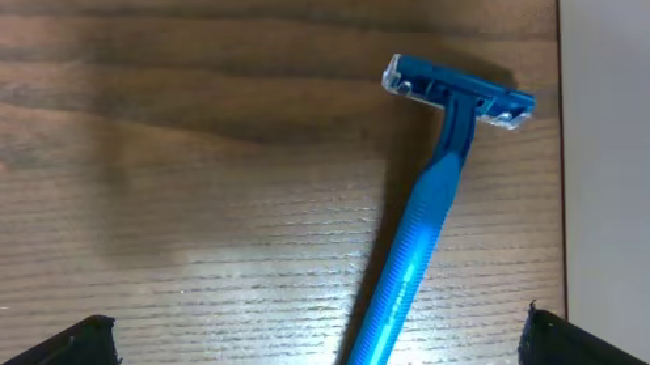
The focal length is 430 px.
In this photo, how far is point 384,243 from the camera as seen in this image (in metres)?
0.137

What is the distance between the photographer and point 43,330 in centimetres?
13.4

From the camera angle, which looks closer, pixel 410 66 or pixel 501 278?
pixel 410 66

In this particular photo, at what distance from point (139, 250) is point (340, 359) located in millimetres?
75

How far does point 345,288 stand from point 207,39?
0.088 meters

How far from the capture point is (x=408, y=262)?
0.395ft

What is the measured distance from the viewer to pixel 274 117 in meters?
0.129

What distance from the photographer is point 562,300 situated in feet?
0.476

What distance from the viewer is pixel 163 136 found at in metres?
0.127

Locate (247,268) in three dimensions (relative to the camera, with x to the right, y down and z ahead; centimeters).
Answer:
(-2.5, 2.8, 13.6)

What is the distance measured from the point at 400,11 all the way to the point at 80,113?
0.100 m

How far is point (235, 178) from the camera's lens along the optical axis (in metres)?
0.131

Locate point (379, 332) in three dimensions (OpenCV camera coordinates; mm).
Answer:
(16, 45, 126)

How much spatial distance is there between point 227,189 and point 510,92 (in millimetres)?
87

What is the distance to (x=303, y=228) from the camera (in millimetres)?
135

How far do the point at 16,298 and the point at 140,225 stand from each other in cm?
4.8

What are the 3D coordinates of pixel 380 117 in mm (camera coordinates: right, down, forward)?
(17, -20, 131)

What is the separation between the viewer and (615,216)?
11.7 centimetres

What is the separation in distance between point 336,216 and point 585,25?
0.089 metres
